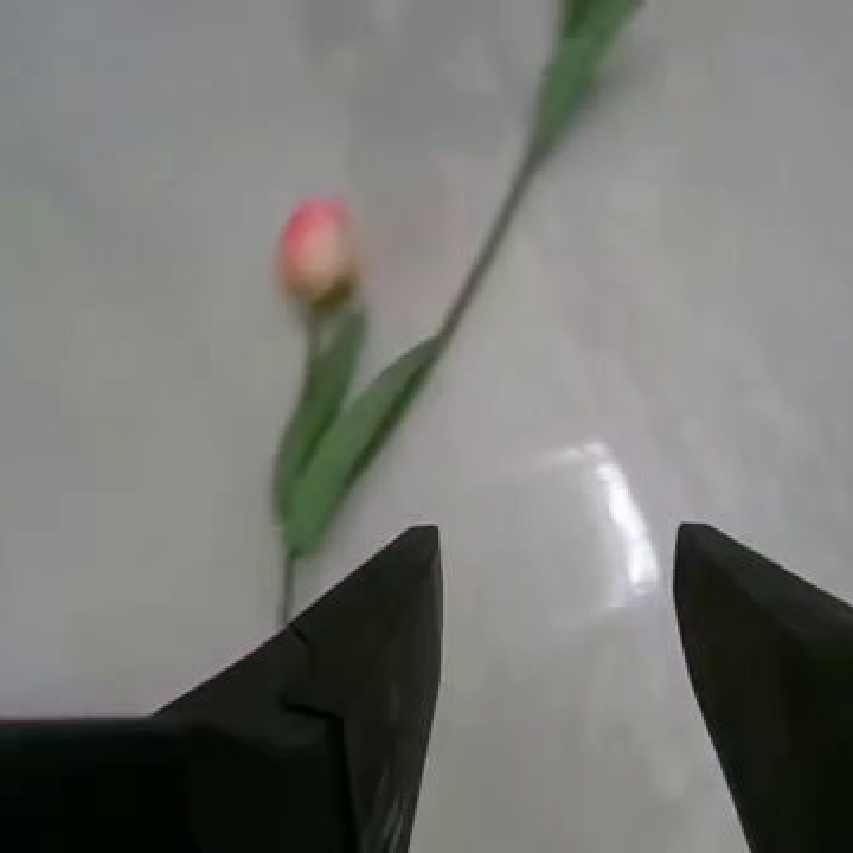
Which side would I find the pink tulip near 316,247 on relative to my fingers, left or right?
Left
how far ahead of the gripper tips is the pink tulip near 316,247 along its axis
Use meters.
0.220 m
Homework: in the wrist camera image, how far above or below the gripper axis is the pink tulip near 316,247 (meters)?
0.017 m up
